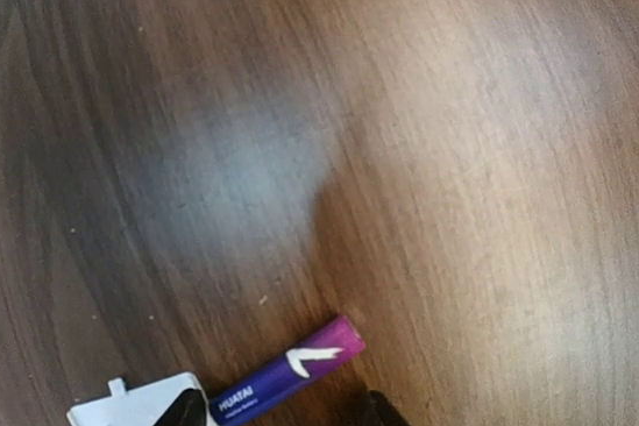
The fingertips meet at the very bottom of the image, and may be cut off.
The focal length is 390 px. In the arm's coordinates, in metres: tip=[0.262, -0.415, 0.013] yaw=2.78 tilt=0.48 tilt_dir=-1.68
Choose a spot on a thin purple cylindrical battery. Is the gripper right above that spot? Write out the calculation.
Thin purple cylindrical battery: at (331, 346)
Spot straight below the gripper: (281, 408)
Offset right in the picture ≈ 0.012 m
Offset up in the picture ≈ 0.019 m
Picture right, in the arm's axes = (cos(yaw), sin(yaw)) = (cos(2.78), sin(2.78)) = (-0.935, 0.354)
Picture up, in the arm's axes = (-sin(yaw), cos(yaw)) = (-0.354, -0.935)
Move = offset right * picture right + offset up * picture up = 0.012 * (-0.935, 0.354) + 0.019 * (-0.354, -0.935) = (-0.018, -0.014) m
Target = tip + move = (0.262, -0.415) + (-0.018, -0.014) = (0.244, -0.429) m
Length of the move = sqrt((-0.018)^2 + (-0.014)^2) = 0.023 m
Lined up (within 0.02 m)? 0.023 >= 0.02, so no
